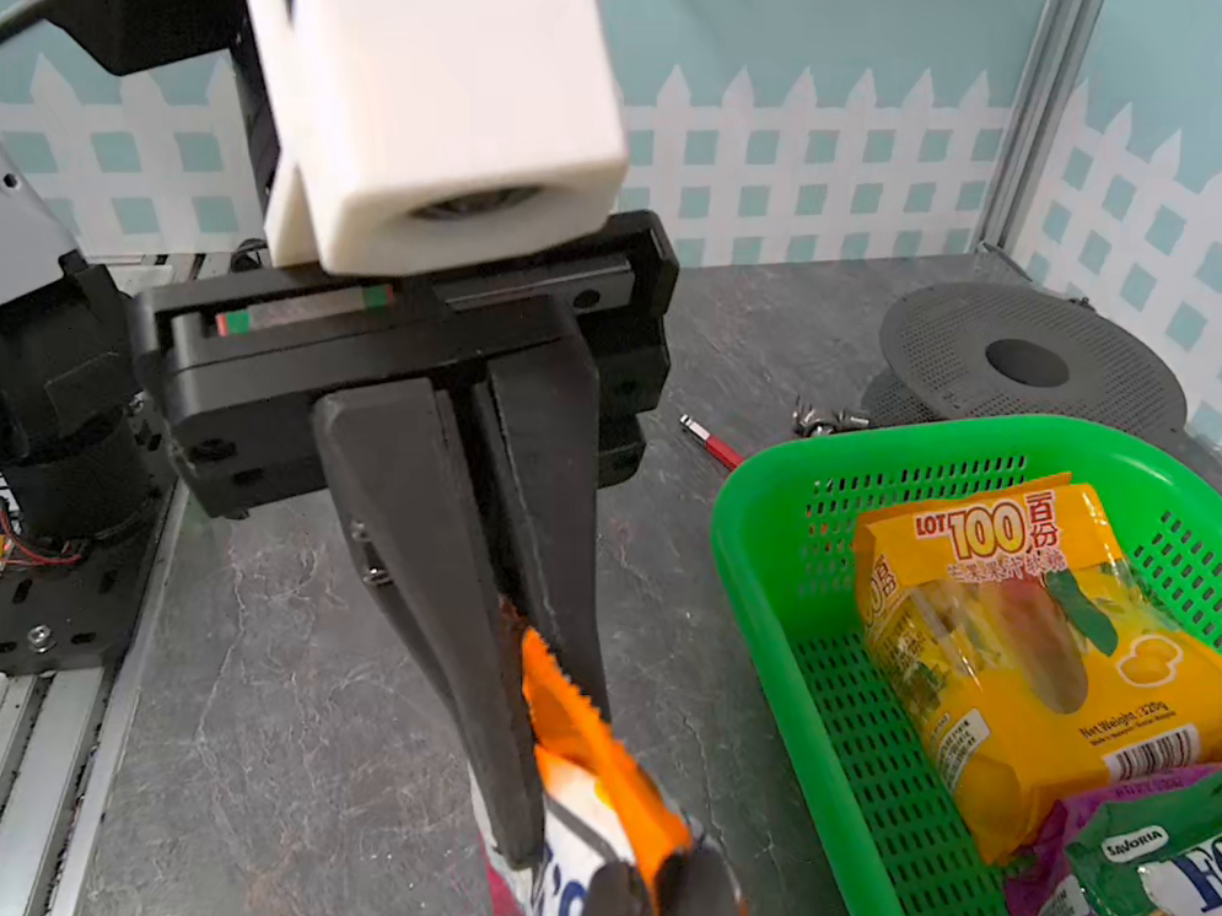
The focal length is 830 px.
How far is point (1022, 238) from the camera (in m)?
0.873
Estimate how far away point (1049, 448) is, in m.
0.461
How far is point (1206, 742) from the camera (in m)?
0.354
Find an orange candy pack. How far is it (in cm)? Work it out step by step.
Pixel: (1061, 691)
Opposite edges: (972, 497), (1129, 780)
Apparent size = sqrt((1129 - 972)^2 + (780 - 497)^2) = 324 px
True size ≈ 14.8 cm
Distance = focal length * true size / apparent size = 830 * 14.8 / 324 = 37.9 cm
